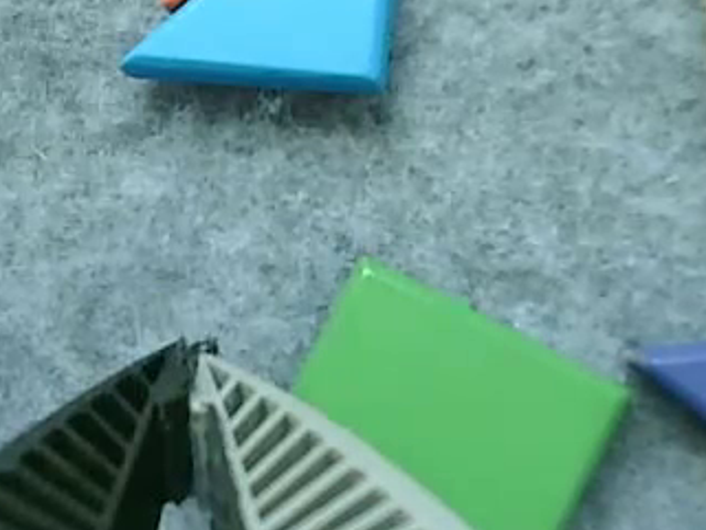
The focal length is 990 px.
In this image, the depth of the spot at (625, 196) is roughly 5.1 inches.
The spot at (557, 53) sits 5.2 inches from the camera.
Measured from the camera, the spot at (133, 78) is 5.3 inches away.
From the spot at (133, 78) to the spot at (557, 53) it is 2.2 inches.
